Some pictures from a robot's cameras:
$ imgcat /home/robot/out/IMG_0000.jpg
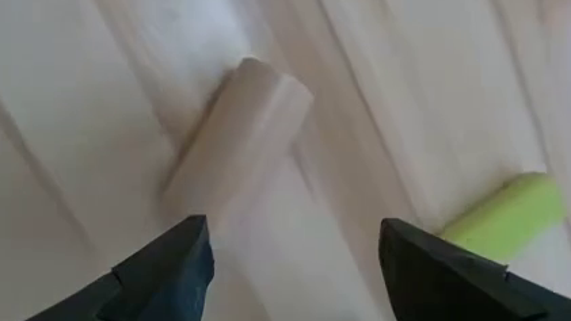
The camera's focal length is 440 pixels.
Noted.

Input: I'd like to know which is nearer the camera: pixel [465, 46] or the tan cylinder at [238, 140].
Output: Going with the tan cylinder at [238, 140].
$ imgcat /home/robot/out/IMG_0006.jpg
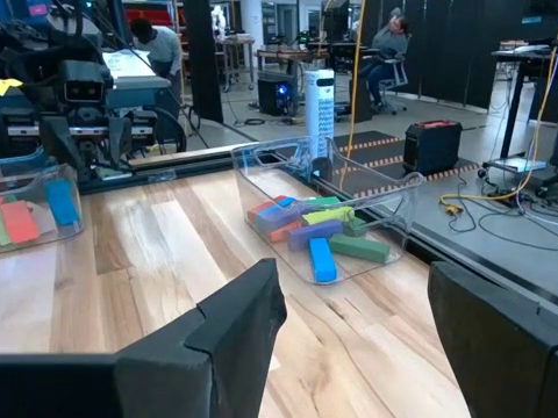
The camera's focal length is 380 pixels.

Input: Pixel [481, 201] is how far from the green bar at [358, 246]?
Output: It comes to 280.4 cm.
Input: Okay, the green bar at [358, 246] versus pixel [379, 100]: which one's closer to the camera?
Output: The green bar at [358, 246], I think.
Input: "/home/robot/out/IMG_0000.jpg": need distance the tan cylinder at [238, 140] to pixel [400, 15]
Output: It comes to 9.2 cm.
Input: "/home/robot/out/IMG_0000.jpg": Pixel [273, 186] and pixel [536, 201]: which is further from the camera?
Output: That would be pixel [536, 201].
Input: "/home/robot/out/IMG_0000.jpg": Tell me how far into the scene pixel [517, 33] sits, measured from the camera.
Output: About 21.1 cm from the camera.
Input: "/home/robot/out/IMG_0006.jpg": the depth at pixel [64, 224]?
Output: 59.8 cm, roughly.
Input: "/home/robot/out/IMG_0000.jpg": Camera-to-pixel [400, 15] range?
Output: I'd say 18.8 cm.
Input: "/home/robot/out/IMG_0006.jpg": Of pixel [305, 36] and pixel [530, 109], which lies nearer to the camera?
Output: Pixel [530, 109].
